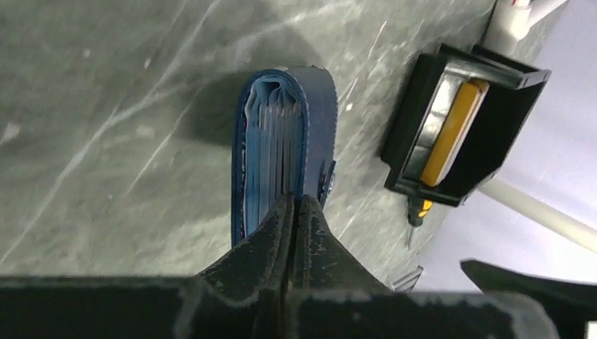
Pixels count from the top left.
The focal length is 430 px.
What's the 3D distance the card holder at (280,141) to the orange-gold card at (451,126)?

about 21.4 cm

Depth of the card holder at (280,141) from the viewer?

about 16.5 cm

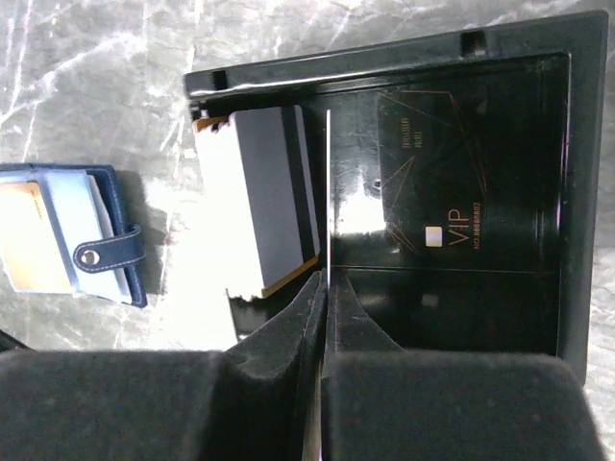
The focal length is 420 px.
What's the 3D distance the point at (381,103) to the thin held card at (327,192)?

about 5.6 cm

Depth of the black box at (587,192) from the viewer?

about 11.9 cm

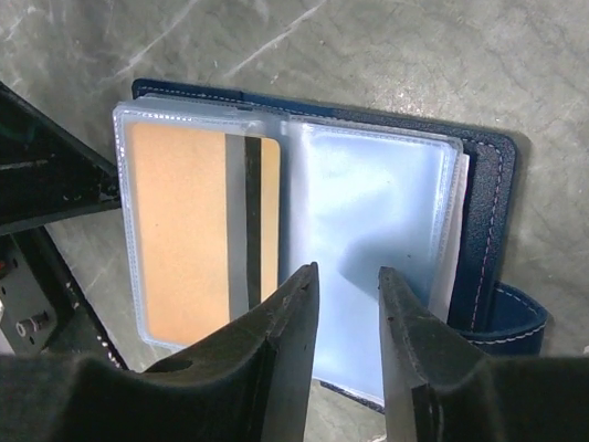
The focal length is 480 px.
What's the 3D distance the point at (238,29) to the point at (367,300)?

about 10.4 cm

Depth of the orange-gold credit card at (192,230) from the viewer?

about 17.7 cm

